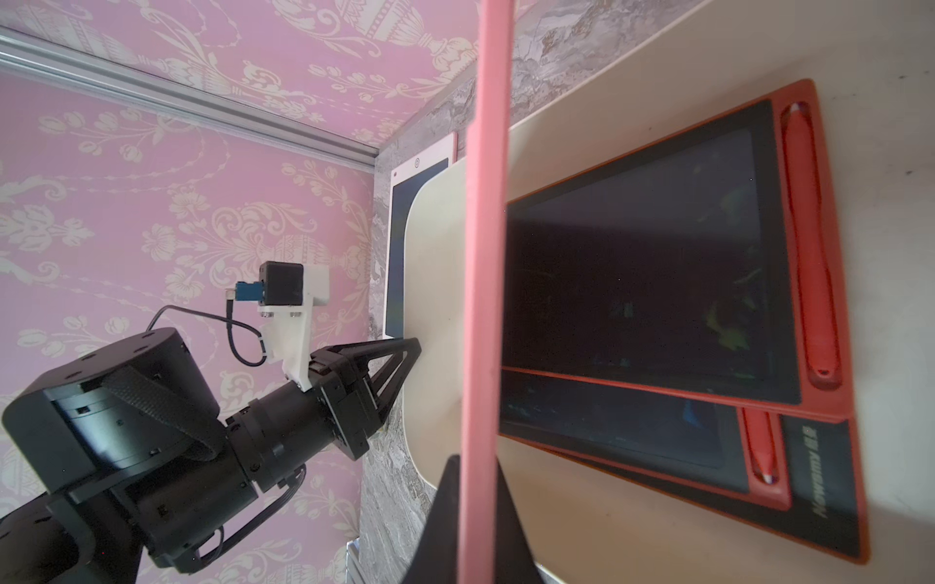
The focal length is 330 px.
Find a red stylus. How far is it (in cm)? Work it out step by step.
Pixel: (823, 359)
Endpoints: (793, 104), (825, 387)
Span in pixels = √((825 - 793)² + (387 - 104)²) = 285 px
True span ≈ 12.5 cm
Depth = focal length × true span / span in pixels = 330 × 12.5 / 285 = 14.5 cm
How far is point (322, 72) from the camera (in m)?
0.468
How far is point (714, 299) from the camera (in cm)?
17.9
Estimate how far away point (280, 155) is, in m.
0.619
